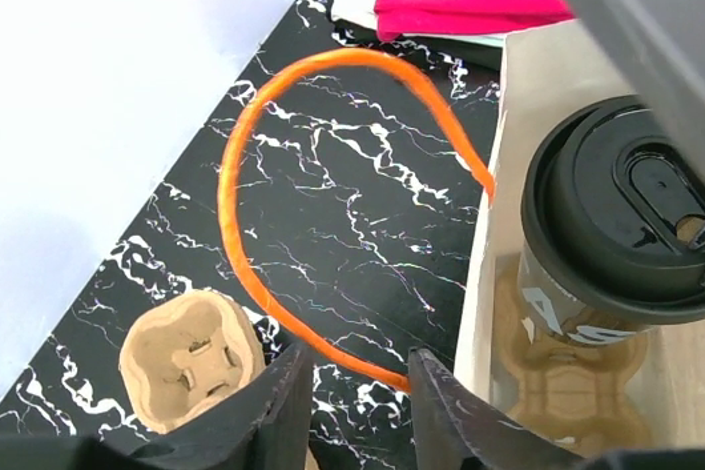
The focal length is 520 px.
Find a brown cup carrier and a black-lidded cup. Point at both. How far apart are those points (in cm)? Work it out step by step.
Brown cup carrier: pixel (192, 349), depth: about 45.4 cm
Black-lidded cup: pixel (615, 205), depth: about 17.2 cm
Difference in the image plane: about 25.0 cm
Depth difference = 45.4 - 17.2 = 28.2 cm
Straight-line distance = sqrt(difference in the image plane^2 + depth difference^2) = sqrt(25.0^2 + 28.2^2) = 37.7 cm
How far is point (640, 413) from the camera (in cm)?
35.8
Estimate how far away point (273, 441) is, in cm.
8.9
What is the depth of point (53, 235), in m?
0.481
